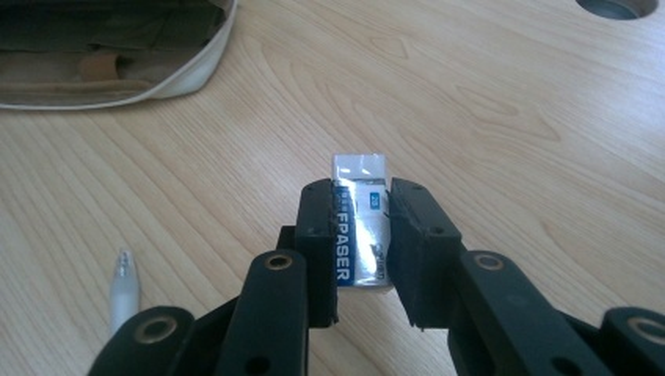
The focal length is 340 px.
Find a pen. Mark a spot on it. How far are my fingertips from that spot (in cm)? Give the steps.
Where the fingertips would meet: pixel (358, 213), depth: about 11.2 cm
Pen: pixel (126, 290), depth: about 15.2 cm
Ahead = object depth - fingertip depth = 15.2 - 11.2 = 4.0 cm
Right of the fingertips: about -10.1 cm
Down from the fingertips: about 3.8 cm
Straight-line distance = sqrt(ahead^2 + right^2 + down^2) = sqrt(4.0^2 + (-10.1)^2 + 3.8^2) = 11.5 cm
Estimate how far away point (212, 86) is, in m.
0.218
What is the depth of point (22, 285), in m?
0.162
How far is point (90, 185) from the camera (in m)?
0.188
